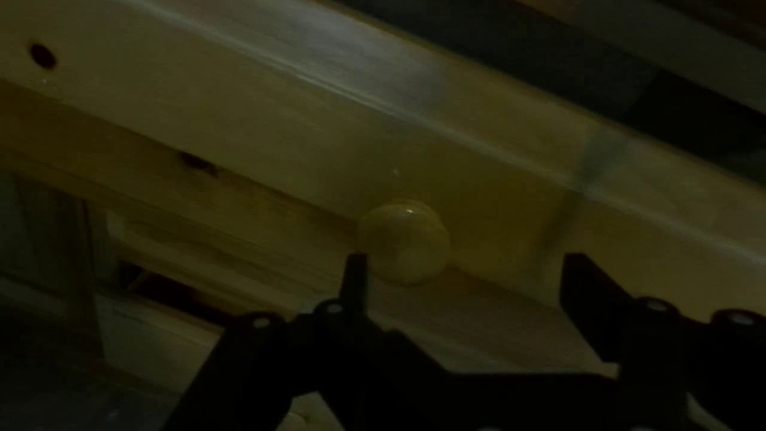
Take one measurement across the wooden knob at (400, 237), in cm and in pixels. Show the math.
Real span ≈ 4.3 cm
Edge pixels: (381, 206), (427, 281)
Apparent span = √((427 - 381)² + (281 - 206)²) = 88 px
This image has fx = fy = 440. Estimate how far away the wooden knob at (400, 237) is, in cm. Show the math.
Distance = focal length × real span / apparent span = 440 × 4.3 / 88 = 21.5 cm
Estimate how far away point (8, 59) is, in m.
0.200
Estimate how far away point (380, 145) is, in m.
0.193
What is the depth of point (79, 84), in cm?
20.2
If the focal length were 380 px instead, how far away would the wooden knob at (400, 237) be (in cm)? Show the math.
Distance = focal length × real span / apparent span = 380 × 4.3 / 88 = 18.6 cm
